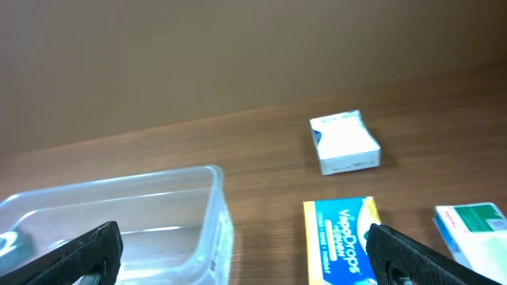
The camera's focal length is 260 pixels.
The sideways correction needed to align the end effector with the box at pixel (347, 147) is 13.6 centimetres right.
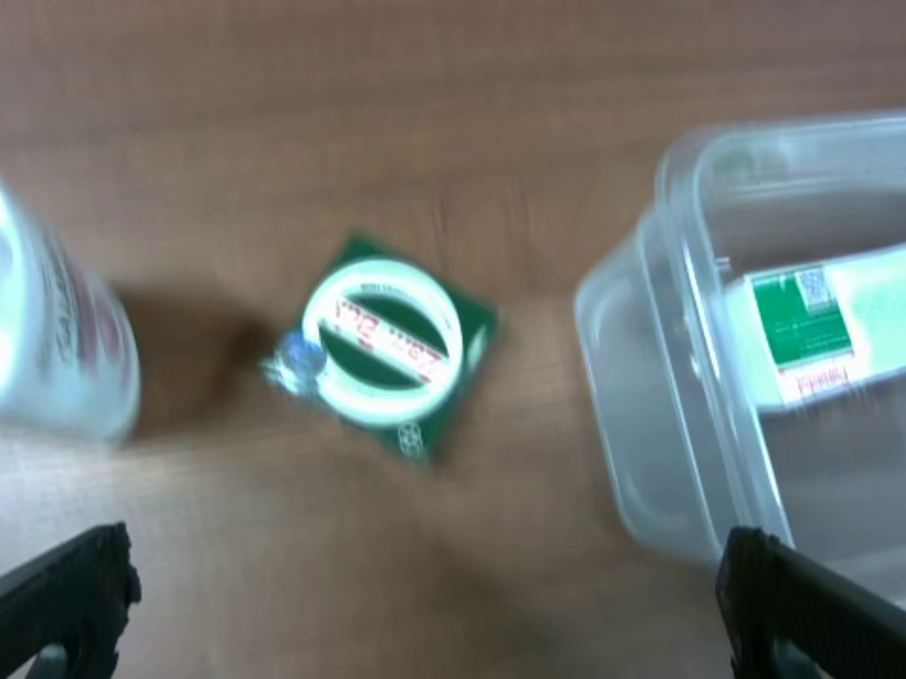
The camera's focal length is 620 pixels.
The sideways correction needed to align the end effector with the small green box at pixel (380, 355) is 1.6 centimetres left.
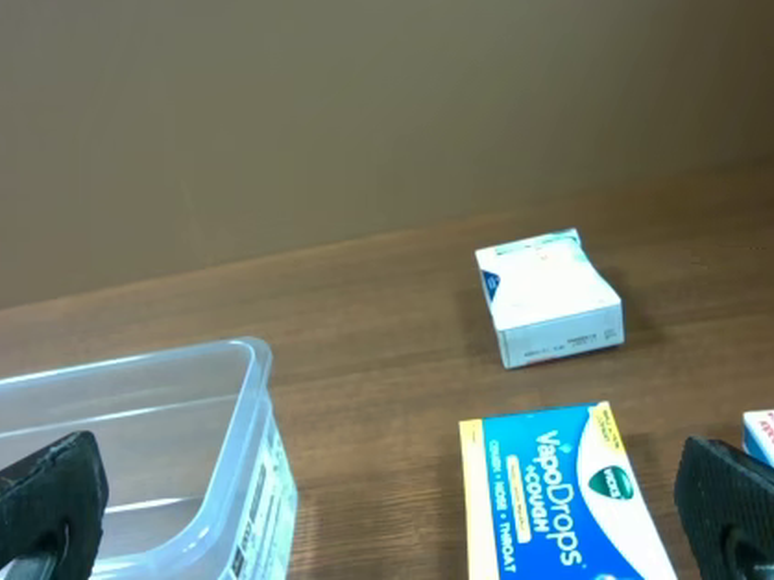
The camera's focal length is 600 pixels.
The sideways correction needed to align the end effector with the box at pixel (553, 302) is 9.4 centimetres right.
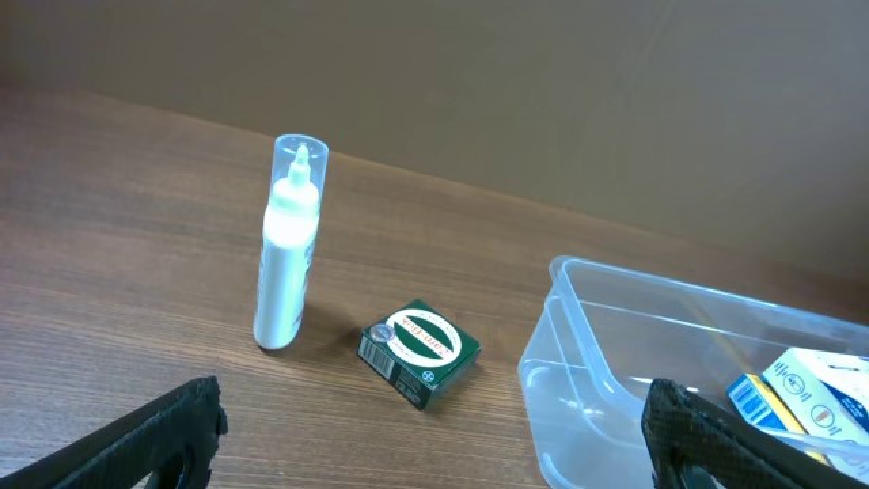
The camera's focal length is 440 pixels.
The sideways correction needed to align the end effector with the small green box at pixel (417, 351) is 1.2 centimetres left.
